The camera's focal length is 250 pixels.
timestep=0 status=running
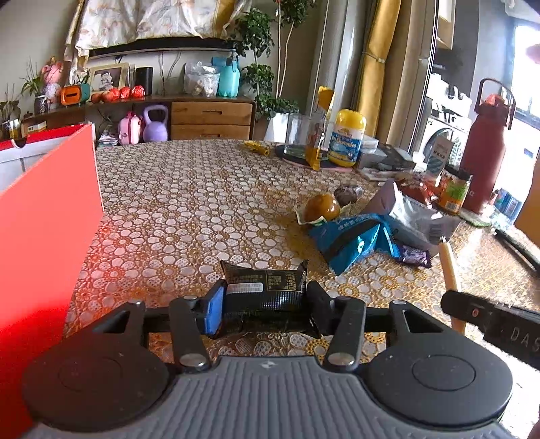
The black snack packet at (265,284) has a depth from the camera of 13.8 cm.
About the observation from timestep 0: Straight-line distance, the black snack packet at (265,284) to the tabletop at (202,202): 17.9 cm.
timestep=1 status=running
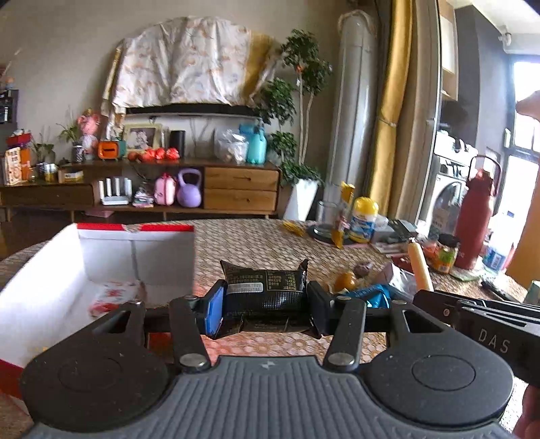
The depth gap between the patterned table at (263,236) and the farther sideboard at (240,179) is 101.1 cm.
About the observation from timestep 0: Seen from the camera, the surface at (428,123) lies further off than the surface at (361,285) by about 114.1 cm.
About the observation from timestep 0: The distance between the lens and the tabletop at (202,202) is 28.9 cm.
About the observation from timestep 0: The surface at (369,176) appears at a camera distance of 44.2 cm.
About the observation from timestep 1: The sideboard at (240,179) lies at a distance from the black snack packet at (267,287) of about 151.2 cm.
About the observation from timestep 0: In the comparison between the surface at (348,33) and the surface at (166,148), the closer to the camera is the surface at (166,148).
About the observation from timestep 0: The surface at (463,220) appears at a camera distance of 36.6 cm.
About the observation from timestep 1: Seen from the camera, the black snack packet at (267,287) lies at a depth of 13.8 cm.
